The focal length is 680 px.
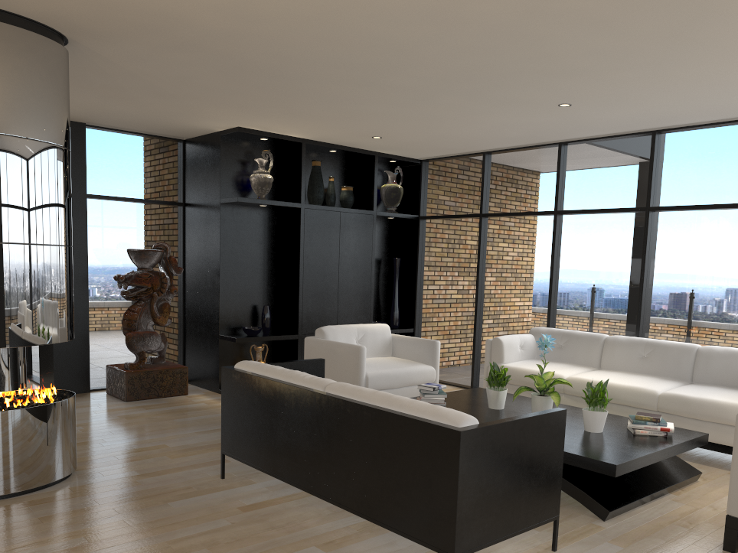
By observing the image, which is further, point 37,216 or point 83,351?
point 83,351

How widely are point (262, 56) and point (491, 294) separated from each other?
4172 mm

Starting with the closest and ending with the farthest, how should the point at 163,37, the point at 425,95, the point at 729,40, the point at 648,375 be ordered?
the point at 729,40 → the point at 163,37 → the point at 425,95 → the point at 648,375

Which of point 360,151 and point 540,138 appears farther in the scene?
point 360,151

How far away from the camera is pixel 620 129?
6355 millimetres

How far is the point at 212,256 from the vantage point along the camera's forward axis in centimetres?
725

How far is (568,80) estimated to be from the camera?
4.81 meters

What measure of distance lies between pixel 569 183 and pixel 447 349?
245 cm

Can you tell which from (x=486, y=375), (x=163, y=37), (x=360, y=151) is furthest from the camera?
(x=360, y=151)

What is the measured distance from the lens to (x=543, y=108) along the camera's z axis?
18.6 feet

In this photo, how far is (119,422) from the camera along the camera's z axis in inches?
227

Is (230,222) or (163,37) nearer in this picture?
(163,37)

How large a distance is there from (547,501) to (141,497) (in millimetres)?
2365

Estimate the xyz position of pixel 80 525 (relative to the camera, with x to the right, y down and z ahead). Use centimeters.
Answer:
(-155, 133, 350)

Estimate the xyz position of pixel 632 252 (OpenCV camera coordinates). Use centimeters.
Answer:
(252, -23, 650)

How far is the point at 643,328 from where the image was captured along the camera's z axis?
6.38 metres

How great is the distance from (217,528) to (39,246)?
1944mm

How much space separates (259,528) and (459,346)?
16.0 ft

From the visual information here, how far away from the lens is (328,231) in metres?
7.62

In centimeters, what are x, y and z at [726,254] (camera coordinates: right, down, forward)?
(308, -19, 586)

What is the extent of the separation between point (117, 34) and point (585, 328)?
495 cm

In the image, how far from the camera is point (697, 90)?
494 cm

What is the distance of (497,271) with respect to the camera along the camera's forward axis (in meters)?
7.70
